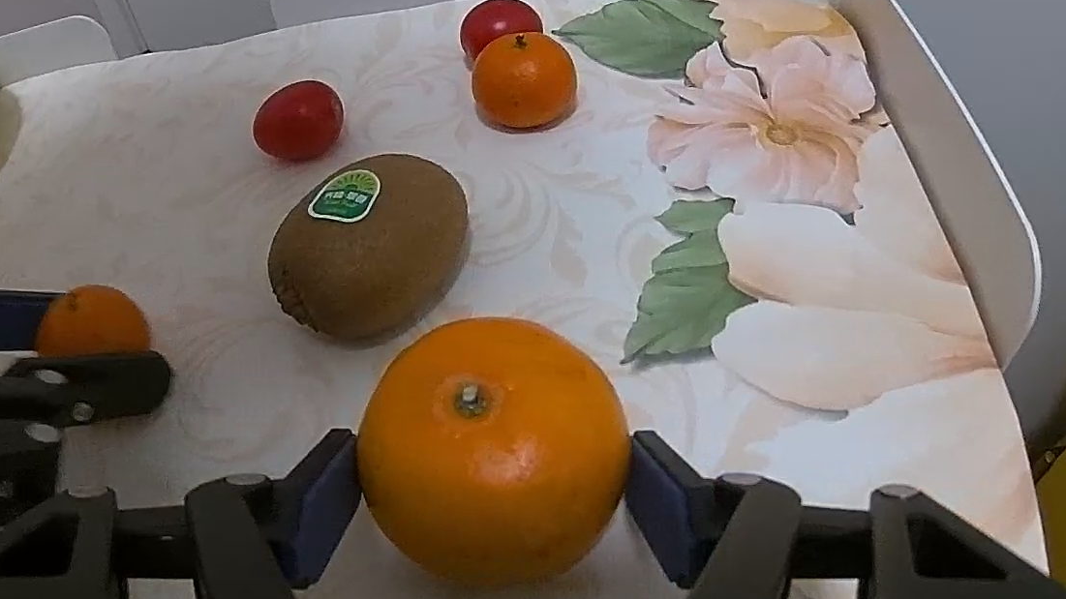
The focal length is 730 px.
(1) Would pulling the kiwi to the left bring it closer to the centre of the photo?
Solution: No
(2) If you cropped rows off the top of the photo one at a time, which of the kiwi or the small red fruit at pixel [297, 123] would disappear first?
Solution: The small red fruit
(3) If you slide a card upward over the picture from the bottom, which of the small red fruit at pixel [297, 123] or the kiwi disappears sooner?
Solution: The kiwi
